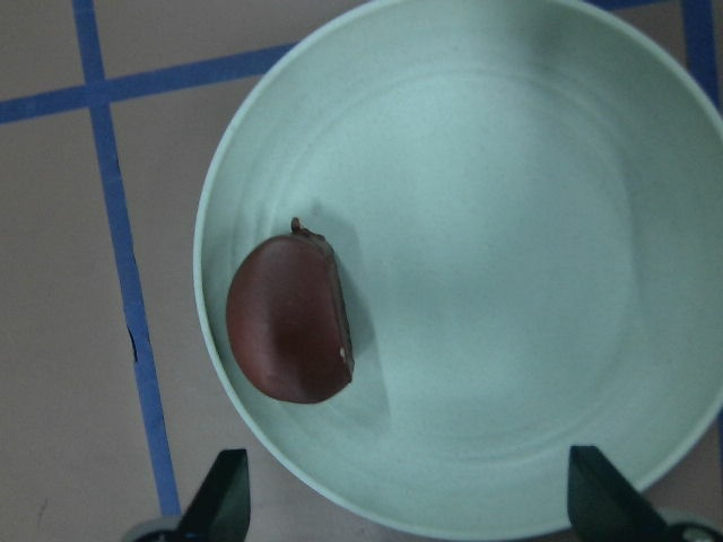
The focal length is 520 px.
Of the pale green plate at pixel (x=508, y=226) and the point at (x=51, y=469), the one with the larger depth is the point at (x=51, y=469).
